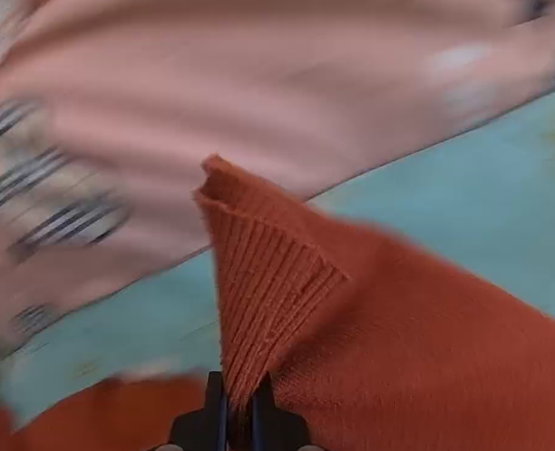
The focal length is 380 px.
Does pixel 369,114 fall at a range of less than 20 inches from the camera?
Answer: Yes
How far does the camera sit from pixel 80,343? (Unit: inches) Number only.
Answer: 16.8
From the camera, how far is pixel 89,184? (Unit: inches) Number only.
Answer: 12.0
Camera-to-pixel 473,238 range? (Unit: inches) Number only.
Answer: 9.3
From the camera's point of view, is pixel 316,119 more than 5 inches away?
Answer: Yes
